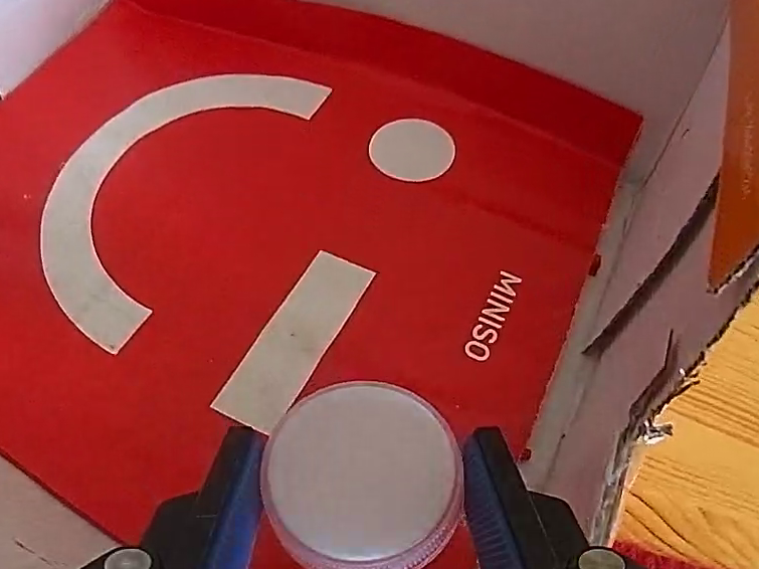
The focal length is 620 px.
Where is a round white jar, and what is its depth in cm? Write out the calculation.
Pixel: (362, 494)
Edge pixels: (261, 484), (462, 484)
Span in pixels = 462 - 261 = 201 px
Physical span: about 3.7 cm
Distance from the camera = focal length * physical span / span in pixels = 620 * 3.7 / 201 = 11.4 cm
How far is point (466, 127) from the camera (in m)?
0.21
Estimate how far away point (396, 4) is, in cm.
20.2
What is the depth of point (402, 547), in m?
0.10
